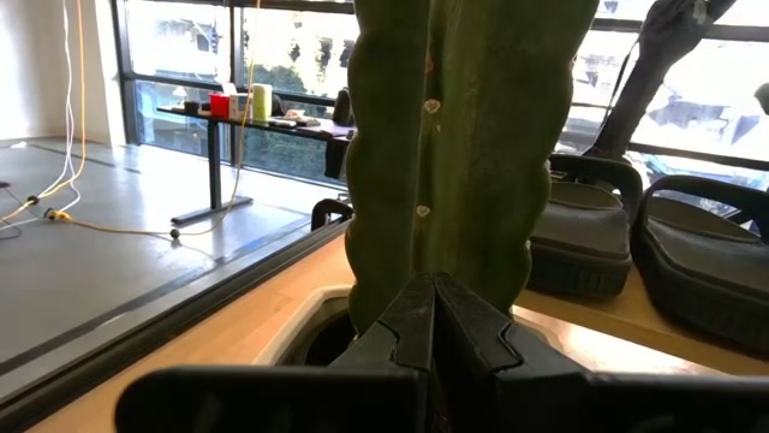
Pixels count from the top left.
Query: Give me the range from the camera to the black slide at <701, 257>. Reply in plain English.
Result: Looking through the camera, the black slide at <701, 257> is about 21.8 cm away.
Query: Looking at the image, is the black slide at <701, 257> situated on the gripper's left or right? Reply in plain English.
Result: Relative to my fingers, the black slide at <701, 257> is on my right.
